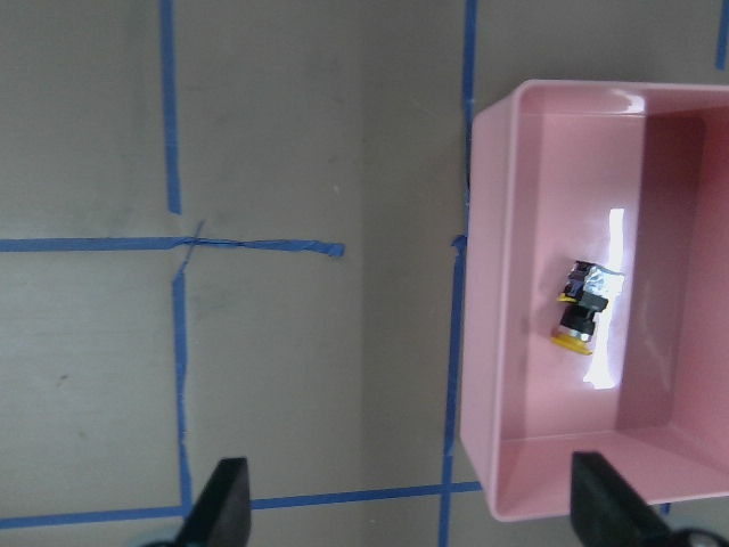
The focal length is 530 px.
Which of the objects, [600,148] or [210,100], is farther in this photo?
[600,148]

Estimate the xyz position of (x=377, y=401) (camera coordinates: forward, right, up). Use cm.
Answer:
(47.6, 0.6, -11.9)

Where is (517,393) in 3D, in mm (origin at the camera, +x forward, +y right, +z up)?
(494, 137, -116)

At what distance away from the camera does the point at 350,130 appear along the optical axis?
429 millimetres

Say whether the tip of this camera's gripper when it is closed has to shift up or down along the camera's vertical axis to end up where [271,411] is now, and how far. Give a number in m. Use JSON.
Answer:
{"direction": "down", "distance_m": 0.065}

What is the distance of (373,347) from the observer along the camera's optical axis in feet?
1.529

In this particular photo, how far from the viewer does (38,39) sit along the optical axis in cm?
38.3

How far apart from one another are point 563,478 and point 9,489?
0.471 meters

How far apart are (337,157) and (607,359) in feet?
1.039

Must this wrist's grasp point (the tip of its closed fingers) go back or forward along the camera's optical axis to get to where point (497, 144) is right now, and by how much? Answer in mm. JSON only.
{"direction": "forward", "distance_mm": 220}

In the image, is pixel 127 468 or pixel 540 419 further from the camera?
pixel 540 419

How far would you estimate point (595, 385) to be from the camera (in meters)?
0.505

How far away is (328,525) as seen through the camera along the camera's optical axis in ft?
1.614

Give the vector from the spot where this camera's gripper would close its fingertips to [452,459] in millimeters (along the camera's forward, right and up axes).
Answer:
(339, 66, -120)

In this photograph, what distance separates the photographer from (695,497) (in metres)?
0.426

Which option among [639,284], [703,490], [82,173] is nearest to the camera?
[82,173]

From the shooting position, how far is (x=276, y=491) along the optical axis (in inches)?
18.81

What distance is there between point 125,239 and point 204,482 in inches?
8.77

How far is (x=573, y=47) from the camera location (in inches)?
17.45

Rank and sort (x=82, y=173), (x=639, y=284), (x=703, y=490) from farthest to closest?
(x=639, y=284) > (x=703, y=490) > (x=82, y=173)

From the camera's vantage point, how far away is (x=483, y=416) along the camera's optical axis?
1.364ft

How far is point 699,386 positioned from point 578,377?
0.375ft

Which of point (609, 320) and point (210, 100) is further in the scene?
point (609, 320)

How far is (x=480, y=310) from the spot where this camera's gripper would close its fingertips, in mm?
278

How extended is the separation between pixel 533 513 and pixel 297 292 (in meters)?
0.255

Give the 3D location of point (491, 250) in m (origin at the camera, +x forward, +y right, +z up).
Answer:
(0.394, 0.090, 0.015)

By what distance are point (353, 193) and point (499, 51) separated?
6.60 inches
